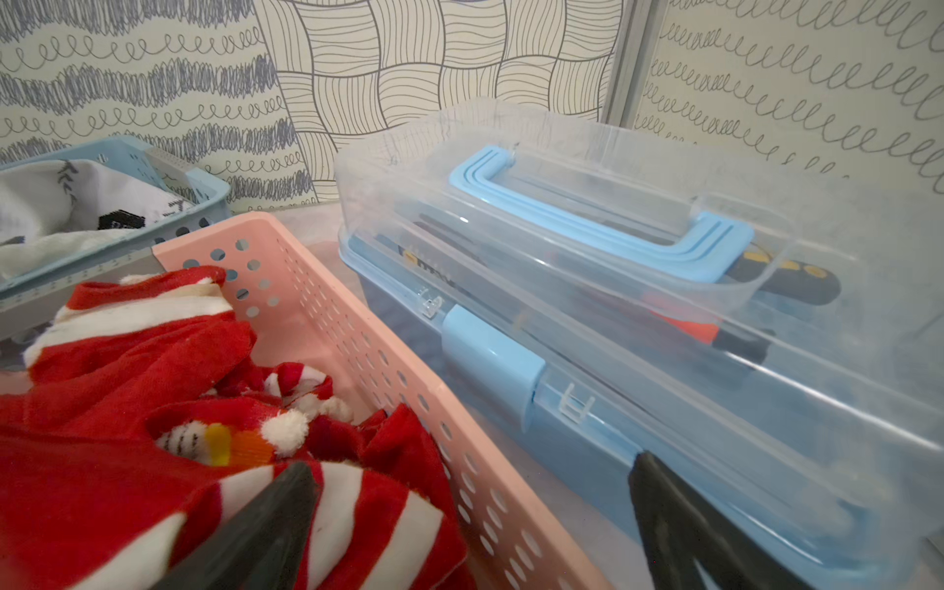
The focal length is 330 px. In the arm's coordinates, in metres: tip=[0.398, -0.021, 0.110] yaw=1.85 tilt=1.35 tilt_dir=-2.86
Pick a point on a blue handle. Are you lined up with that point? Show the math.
Blue handle: at (706, 250)
Spot straight below the gripper: (471, 544)
Offset right in the image ≈ 0.084 m
Offset up in the image ≈ 0.057 m
Image right, in the arm's axes = (cos(yaw), sin(yaw)) = (cos(1.85), sin(1.85)) = (-0.276, 0.961)
Image up, in the arm's axes = (-sin(yaw), cos(yaw)) = (-0.961, -0.276)
Move = offset right × image right + offset up × image up = 0.084 × (-0.276, 0.961) + 0.057 × (-0.961, -0.276) = (-0.078, 0.065) m
Target = tip + move = (0.398, -0.021) + (-0.078, 0.065) = (0.320, 0.044) m
Distance to move = √((-0.078)² + 0.065²) = 0.102 m
Lined up (within 0.02 m)? 0.102 ≥ 0.02, so no
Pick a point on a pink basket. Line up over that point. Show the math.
Pink basket: at (300, 326)
Spot straight below the gripper: (471, 544)
Offset right in the image ≈ -0.126 m
Offset up in the image ≈ 0.128 m
Image right, in the arm's axes = (cos(yaw), sin(yaw)) = (cos(1.85), sin(1.85)) = (-0.276, 0.961)
Image up, in the arm's axes = (-sin(yaw), cos(yaw)) = (-0.961, -0.276)
Move = offset right × image right + offset up × image up = -0.126 × (-0.276, 0.961) + 0.128 × (-0.961, -0.276) = (-0.088, -0.156) m
Target = tip + move = (0.398, -0.021) + (-0.088, -0.156) = (0.310, -0.177) m
Distance to move = √((-0.088)² + (-0.156)²) = 0.179 m
Lined up to begin with (within 0.02 m)? 0.179 ≥ 0.02, so no
